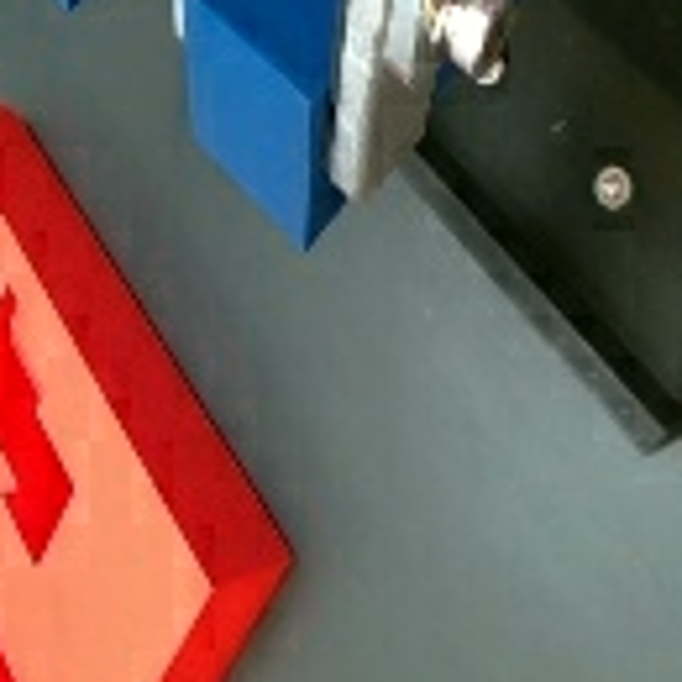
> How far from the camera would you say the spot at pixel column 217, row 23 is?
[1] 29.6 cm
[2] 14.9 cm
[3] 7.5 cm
2
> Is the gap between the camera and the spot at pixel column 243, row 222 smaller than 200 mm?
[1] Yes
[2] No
2
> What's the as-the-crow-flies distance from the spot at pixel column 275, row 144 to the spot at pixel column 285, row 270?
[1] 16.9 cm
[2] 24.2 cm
1
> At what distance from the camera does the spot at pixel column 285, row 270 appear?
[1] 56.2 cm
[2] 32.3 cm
2
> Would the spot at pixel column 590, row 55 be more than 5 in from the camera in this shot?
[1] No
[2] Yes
2
